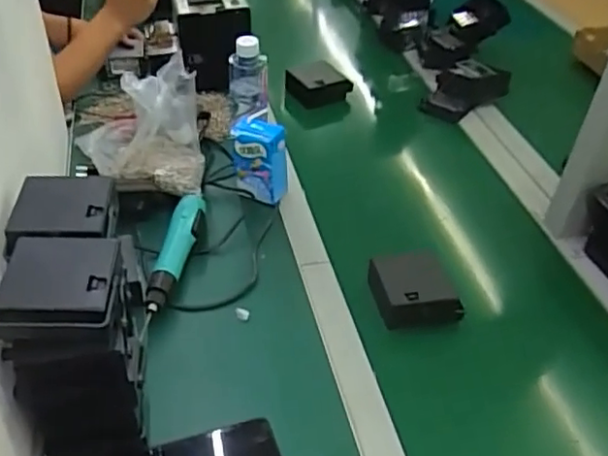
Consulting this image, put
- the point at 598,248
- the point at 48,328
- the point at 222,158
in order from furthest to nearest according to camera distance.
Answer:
the point at 222,158 > the point at 598,248 > the point at 48,328

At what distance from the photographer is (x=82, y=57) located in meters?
1.190

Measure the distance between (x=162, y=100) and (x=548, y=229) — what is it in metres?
0.567

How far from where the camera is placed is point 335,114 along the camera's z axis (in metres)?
1.171

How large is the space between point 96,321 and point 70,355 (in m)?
0.044

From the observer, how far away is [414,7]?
1.364 metres

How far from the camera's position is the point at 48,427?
1.796ft

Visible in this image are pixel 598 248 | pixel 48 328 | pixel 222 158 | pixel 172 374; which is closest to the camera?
pixel 48 328

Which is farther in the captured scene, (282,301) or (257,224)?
(257,224)

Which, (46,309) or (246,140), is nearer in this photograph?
(46,309)

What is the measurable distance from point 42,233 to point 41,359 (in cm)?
11.2

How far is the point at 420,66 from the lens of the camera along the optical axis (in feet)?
4.256

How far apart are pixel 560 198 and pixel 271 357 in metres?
0.439

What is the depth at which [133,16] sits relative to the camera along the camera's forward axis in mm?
1070

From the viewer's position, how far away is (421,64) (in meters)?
1.299

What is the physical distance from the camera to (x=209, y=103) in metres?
1.115

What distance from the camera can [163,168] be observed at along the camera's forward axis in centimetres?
86.9

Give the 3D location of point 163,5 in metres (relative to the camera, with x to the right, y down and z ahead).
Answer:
(-0.275, -0.430, 1.204)

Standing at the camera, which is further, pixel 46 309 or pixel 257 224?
pixel 257 224

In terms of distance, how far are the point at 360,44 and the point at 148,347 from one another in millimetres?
1119

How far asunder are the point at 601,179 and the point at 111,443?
2.130 feet

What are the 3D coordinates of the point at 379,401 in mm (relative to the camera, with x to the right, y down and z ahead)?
(78, 185, 680)

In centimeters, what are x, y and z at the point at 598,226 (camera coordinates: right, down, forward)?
(36.9, -0.1, 83.4)
